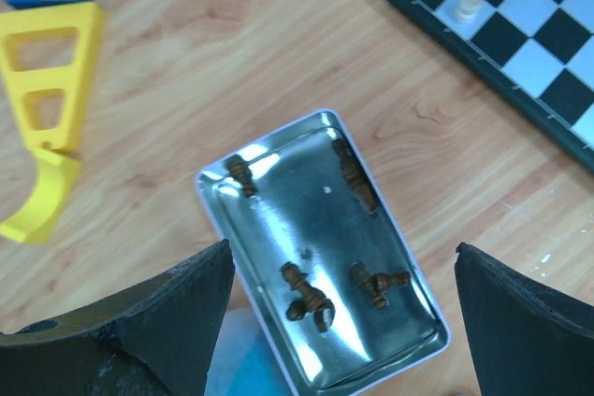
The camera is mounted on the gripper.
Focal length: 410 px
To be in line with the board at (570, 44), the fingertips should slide 178 mm right.
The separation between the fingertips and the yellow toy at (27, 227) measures 307 mm.
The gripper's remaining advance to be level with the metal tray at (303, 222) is 117 mm.
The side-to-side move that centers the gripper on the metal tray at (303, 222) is 35 mm left.
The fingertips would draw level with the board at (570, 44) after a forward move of 221 mm.
